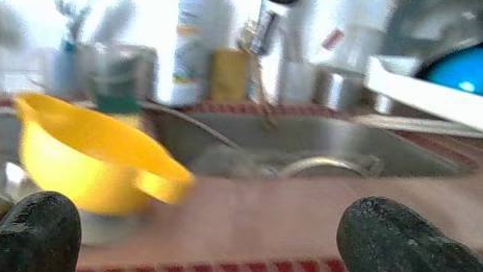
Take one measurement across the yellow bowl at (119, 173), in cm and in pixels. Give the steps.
True size ≈ 11.8 cm
Edges: (22, 130), (180, 200)
Size in the image = √((180 − 22)² + (200 − 130)²) = 173 px
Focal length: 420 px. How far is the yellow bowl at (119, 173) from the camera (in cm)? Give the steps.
Distance = focal length × true size / size in the image = 420 × 11.8 / 173 = 28.6 cm
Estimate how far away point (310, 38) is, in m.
0.797
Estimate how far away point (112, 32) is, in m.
0.737
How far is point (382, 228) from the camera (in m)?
0.086
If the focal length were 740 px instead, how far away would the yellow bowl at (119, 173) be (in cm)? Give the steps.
Distance = focal length × true size / size in the image = 740 × 11.8 / 173 = 50.5 cm
